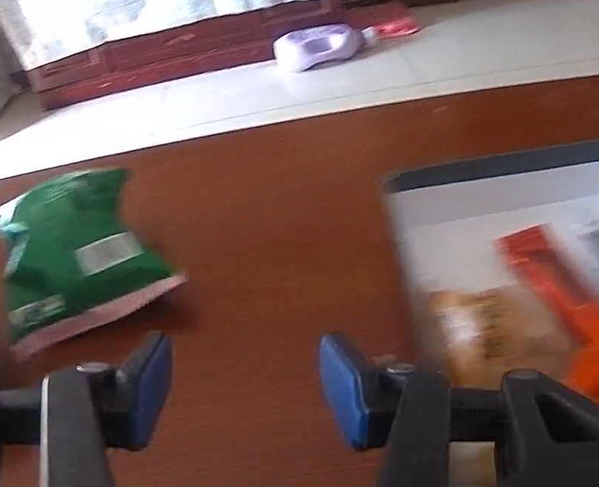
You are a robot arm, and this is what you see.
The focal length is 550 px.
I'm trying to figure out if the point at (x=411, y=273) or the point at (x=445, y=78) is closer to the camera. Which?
The point at (x=411, y=273).

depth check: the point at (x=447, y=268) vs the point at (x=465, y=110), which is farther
The point at (x=465, y=110).

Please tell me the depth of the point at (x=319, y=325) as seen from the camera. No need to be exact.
~12 inches.

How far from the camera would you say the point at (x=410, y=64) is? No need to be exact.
~65 inches.

